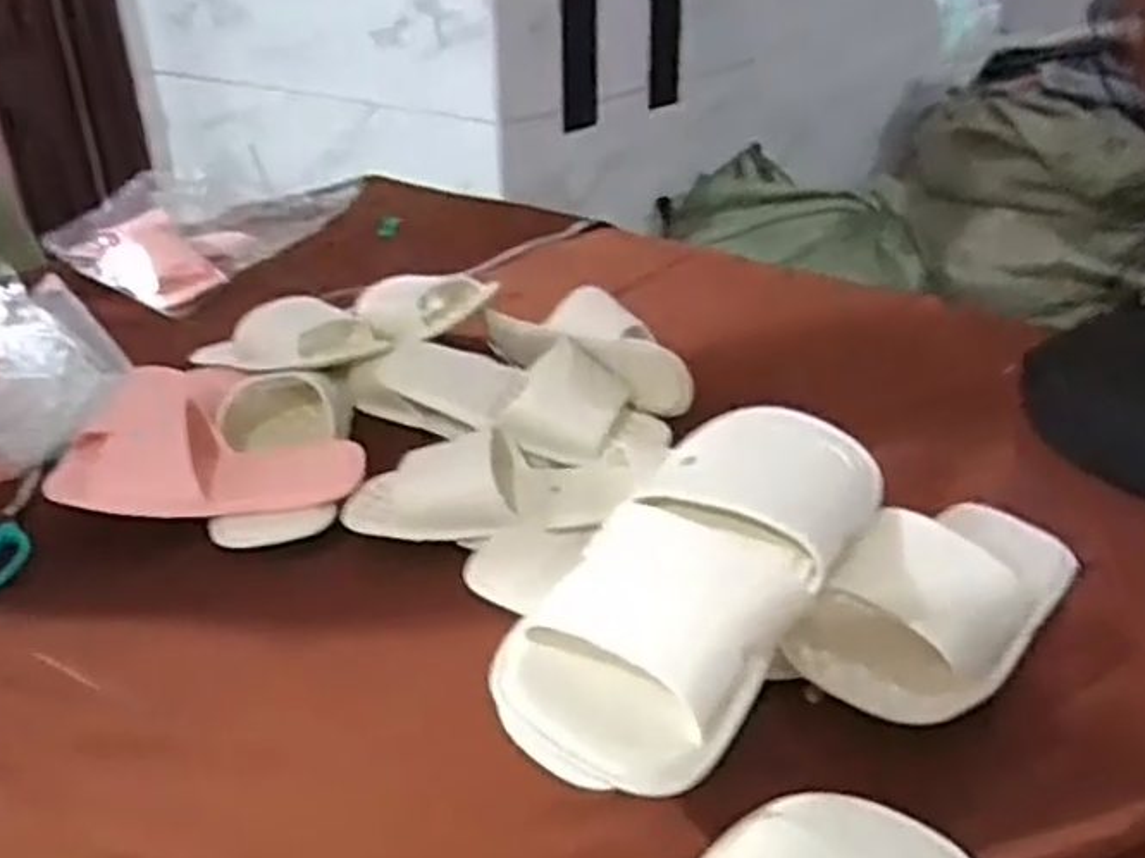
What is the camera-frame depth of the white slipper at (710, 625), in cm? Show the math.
Edge pixels: (838, 428), (547, 771)
Actual size across the view ≈ 23.8 cm
Size in the image = √((838 - 547)² + (771 - 428)²) = 450 px
Focal length ≈ 1050 px
Depth = focal length × actual size / size in the image = 1050 × 23.8 / 450 = 55.5 cm
